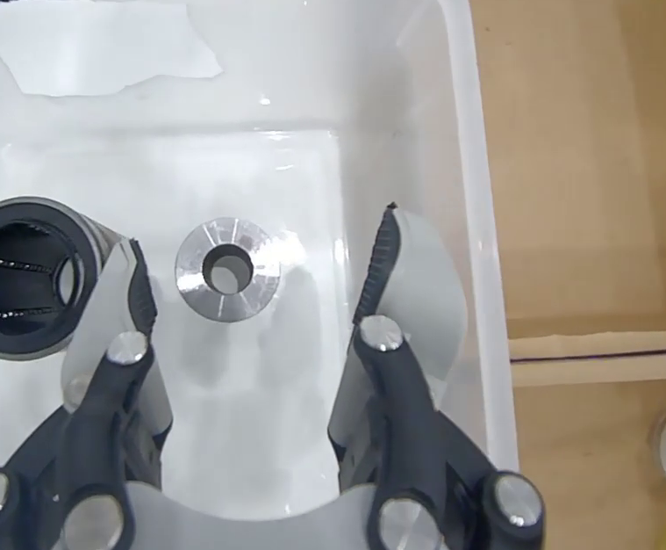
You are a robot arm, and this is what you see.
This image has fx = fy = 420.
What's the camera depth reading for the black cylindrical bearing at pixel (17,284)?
5.4 inches
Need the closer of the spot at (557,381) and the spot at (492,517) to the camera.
The spot at (492,517)
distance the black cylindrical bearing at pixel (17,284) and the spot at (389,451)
5.6 inches
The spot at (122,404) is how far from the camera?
2.9 inches
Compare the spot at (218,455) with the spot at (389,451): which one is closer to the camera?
The spot at (389,451)
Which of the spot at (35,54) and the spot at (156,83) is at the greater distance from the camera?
The spot at (156,83)
